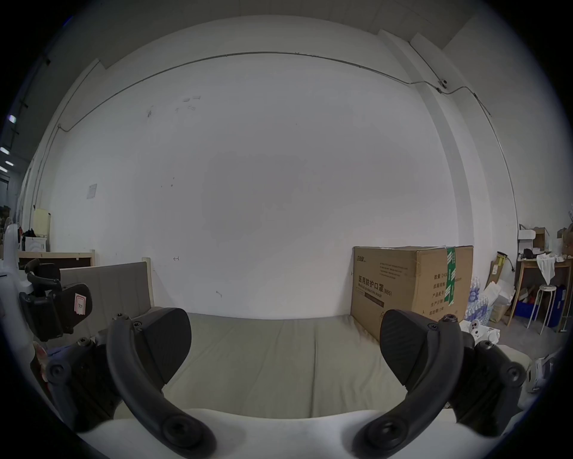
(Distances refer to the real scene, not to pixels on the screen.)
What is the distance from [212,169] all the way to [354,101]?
1399mm

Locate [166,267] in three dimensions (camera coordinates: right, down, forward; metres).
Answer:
(-0.881, 0.276, 1.022)

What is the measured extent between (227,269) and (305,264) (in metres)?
0.515

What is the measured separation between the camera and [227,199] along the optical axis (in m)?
1.084

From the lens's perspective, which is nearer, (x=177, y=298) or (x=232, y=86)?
(x=177, y=298)

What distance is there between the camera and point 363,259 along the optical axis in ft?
3.231

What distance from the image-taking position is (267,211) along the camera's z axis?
109.4 cm

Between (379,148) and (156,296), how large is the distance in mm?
2155

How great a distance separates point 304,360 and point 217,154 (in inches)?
53.71

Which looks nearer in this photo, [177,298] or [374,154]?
[177,298]

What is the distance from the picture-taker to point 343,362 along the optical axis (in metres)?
0.553

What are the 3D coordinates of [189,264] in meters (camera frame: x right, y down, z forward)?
(-0.676, 0.241, 1.037)

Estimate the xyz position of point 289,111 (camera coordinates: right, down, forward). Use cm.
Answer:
(2.6, -96.3, 116.1)

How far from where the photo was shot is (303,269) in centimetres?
108.1

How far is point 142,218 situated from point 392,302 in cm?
174.5

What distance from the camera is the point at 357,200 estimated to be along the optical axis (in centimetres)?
113.3

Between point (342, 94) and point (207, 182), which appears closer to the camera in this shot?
point (207, 182)

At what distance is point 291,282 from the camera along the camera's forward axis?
1.071m

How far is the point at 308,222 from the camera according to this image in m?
1.104

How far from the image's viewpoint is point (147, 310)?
869 mm

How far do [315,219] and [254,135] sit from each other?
0.769 metres
